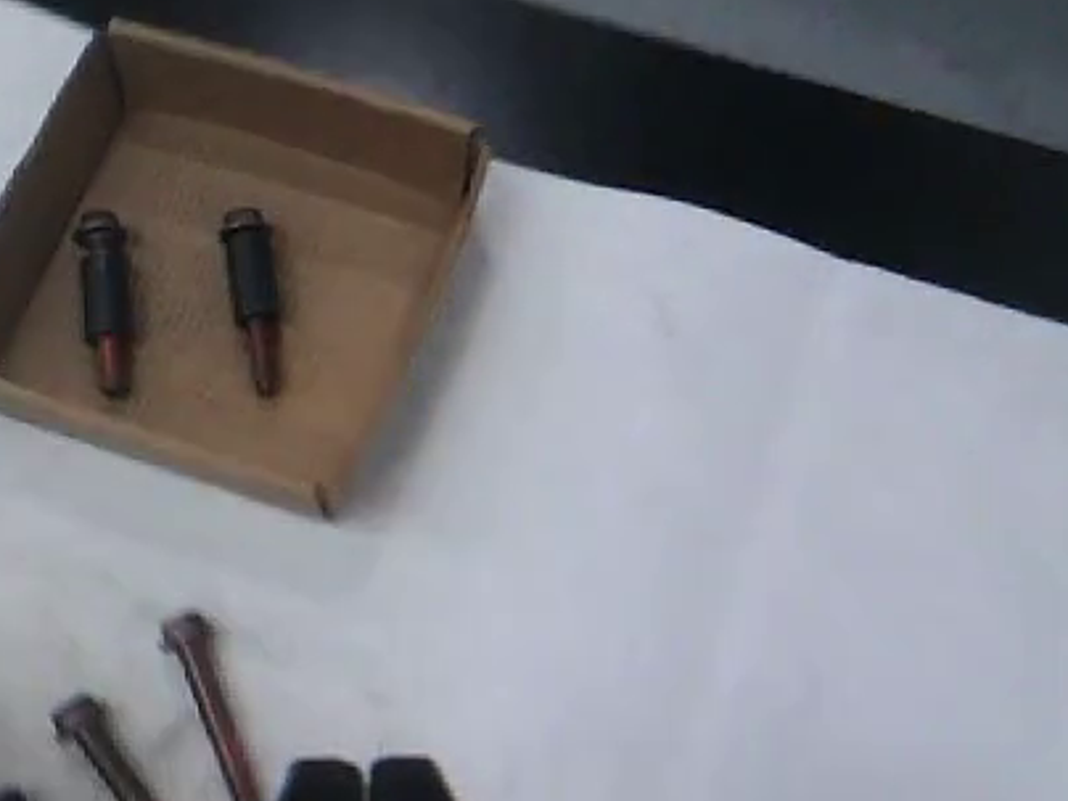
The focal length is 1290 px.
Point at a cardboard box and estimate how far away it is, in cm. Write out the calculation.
Location: (167, 128)
Endpoints: (7, 193), (424, 330)
Apparent span = √((424 − 7)² + (330 − 193)²) = 439 px
Physical span ≈ 16.5 cm
Distance from the camera = focal length × physical span / apparent span = 1290 × 16.5 / 439 = 48.5 cm
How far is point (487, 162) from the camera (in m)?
0.478
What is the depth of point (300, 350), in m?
0.497
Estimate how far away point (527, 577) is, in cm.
46.7
